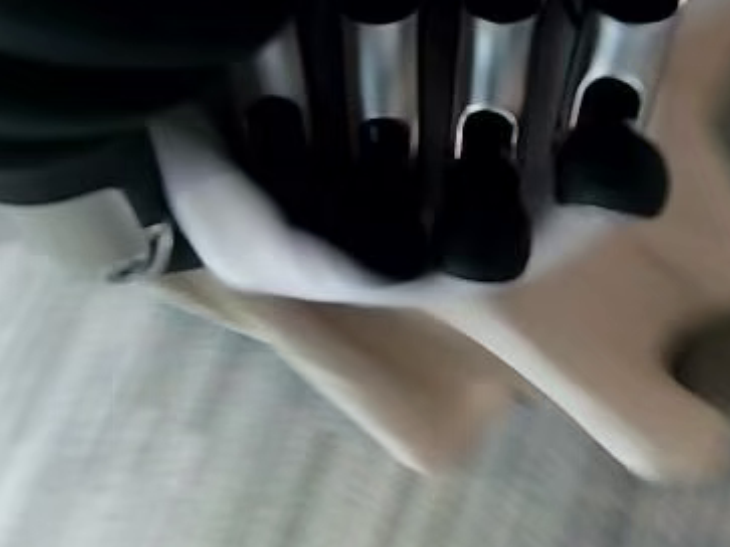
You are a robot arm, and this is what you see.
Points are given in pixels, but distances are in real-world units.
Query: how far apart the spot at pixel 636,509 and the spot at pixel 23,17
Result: 22.2 inches
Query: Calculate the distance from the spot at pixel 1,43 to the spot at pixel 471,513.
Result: 22.6 inches
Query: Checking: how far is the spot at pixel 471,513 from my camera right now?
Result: 23.3 inches
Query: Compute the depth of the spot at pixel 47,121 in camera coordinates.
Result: 4.5 inches
